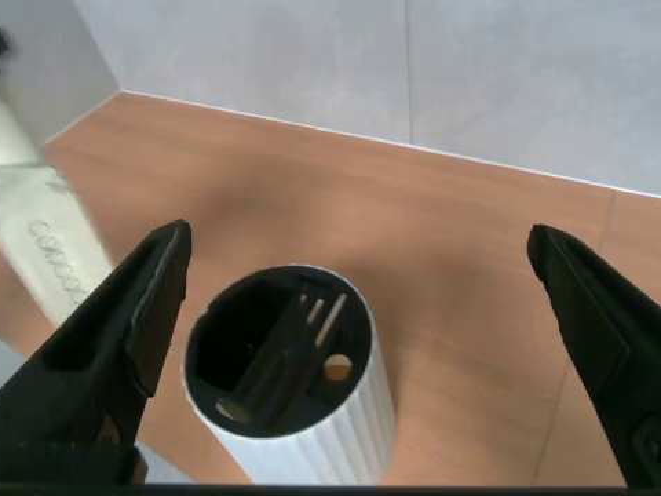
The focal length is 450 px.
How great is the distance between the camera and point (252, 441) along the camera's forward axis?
288 millimetres

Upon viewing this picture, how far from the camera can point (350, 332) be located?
1.085 feet

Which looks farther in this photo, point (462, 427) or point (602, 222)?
point (602, 222)

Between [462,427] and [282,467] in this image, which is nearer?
[282,467]

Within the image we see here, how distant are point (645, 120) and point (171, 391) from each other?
0.681 m

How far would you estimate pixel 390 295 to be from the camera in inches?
23.10

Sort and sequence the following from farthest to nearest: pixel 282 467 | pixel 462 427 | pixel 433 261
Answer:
pixel 433 261, pixel 462 427, pixel 282 467

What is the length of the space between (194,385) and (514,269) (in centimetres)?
43.1

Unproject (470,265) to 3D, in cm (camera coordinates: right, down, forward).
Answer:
(18.5, 2.2, 60.1)

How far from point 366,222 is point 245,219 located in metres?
0.197

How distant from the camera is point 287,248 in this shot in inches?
26.41

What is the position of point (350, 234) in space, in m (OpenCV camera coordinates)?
(0.029, -0.020, 0.672)

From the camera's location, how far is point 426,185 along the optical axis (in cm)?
72.2

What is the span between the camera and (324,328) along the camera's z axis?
336mm

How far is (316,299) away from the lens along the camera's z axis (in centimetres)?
35.3

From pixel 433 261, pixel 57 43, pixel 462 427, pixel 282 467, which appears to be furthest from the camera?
pixel 57 43

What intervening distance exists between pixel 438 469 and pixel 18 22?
1.117 m

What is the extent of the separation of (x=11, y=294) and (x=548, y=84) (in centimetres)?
84.7

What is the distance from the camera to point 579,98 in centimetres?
59.7

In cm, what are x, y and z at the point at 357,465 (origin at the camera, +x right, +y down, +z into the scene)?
(2.1, 17.5, 36.5)

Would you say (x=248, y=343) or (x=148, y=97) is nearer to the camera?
(x=248, y=343)

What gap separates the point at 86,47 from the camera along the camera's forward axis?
3.418ft

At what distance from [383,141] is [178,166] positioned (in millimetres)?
394
